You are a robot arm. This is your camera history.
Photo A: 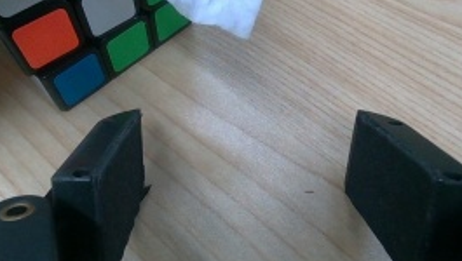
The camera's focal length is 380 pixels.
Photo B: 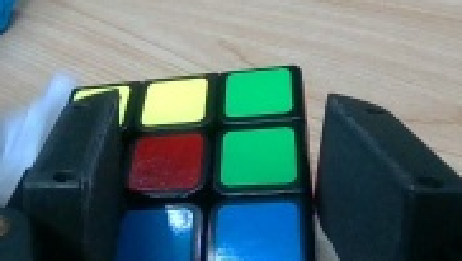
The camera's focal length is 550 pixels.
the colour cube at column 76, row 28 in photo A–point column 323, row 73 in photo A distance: 79 mm
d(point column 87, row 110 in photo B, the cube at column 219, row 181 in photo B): 25 mm
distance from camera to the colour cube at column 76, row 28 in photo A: 101 mm
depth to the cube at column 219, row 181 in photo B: 92 mm
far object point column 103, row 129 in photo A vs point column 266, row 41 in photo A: point column 266, row 41 in photo A
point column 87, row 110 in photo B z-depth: 91 mm
